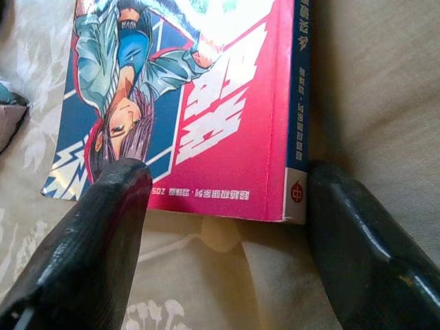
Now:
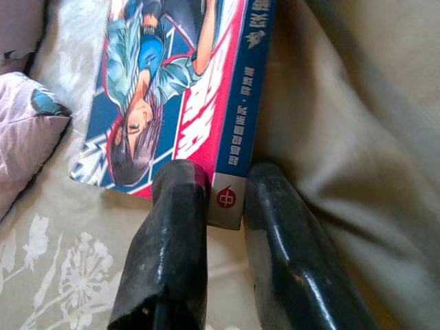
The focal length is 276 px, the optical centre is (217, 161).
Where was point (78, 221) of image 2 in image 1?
[33, 210]
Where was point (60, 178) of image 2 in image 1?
[16, 168]
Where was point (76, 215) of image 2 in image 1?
[32, 204]
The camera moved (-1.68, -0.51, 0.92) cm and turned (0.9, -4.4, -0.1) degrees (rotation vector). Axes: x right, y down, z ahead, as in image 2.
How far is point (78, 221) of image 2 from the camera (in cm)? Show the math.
In image 1: (33, 210)
Lens distortion: small
With the camera's turn undone = (33, 210) rotated by (-0.9, 4.4, 0.1) degrees = (62, 212)
Shift in x = 62 - 78 = -16 px
Pixels from centre = 62 - 217 = -155 px
Depth = (focal length * move right - pixels from centre * move ahead) / shift = (276 * (-1.68) - (-155) * 0.92) / (-16) = (-463.68 - (-142.6)) / (-16) = -321.08 / (-16) = 20.1 cm
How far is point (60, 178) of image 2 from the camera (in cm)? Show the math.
In image 1: (16, 168)
Lens distortion: small
With the camera's turn undone = (16, 168) rotated by (-0.9, 4.4, 0.1) degrees = (47, 172)
Shift in x = 47 - 60 = -13 px
Pixels from centre = 47 - 217 = -170 px
Depth = (focal length * move right - pixels from centre * move ahead) / shift = (276 * (-1.68) - (-170) * 0.92) / (-13) = (-463.68 - (-156.4)) / (-13) = -307.28 / (-13) = 23.6 cm
